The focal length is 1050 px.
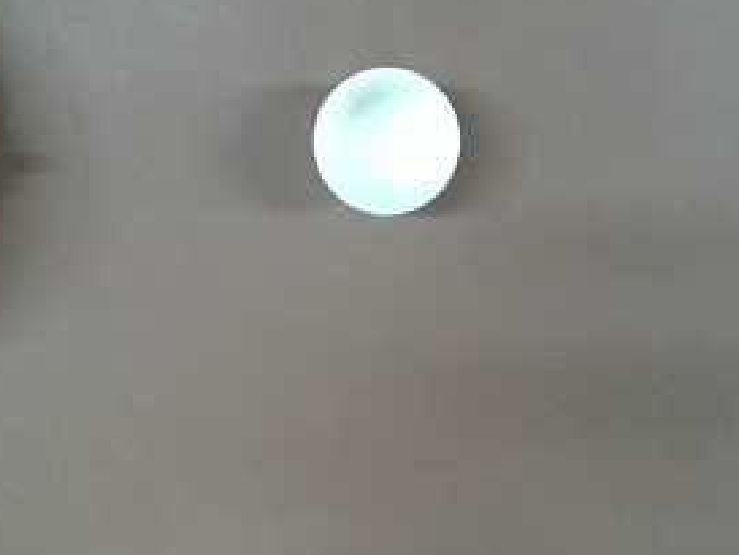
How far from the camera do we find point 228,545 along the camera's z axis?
677mm

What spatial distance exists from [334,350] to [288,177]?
111mm

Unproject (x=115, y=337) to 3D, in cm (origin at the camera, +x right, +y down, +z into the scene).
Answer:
(-16.0, 3.7, 65.2)

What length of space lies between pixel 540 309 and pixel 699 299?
0.320 feet

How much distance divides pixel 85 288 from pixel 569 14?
33.7cm

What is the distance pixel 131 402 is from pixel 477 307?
225 mm

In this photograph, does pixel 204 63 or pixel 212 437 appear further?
pixel 212 437

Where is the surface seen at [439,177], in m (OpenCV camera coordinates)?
(0.036, -0.052, 0.551)

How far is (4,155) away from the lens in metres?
0.63

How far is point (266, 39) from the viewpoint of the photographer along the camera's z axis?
62.1cm

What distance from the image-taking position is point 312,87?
24.68 inches

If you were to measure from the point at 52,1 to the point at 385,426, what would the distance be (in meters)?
0.33

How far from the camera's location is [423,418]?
2.178 ft

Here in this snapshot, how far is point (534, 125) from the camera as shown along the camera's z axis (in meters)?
0.63

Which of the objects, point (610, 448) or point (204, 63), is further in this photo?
point (610, 448)

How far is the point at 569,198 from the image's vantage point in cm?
64.1

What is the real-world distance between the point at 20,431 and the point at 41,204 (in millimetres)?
148

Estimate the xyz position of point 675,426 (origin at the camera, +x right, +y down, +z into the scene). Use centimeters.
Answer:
(19.0, 9.3, 66.7)

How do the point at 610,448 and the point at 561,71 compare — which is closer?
the point at 561,71

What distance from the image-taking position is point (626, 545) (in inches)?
26.80

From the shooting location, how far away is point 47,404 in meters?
0.66
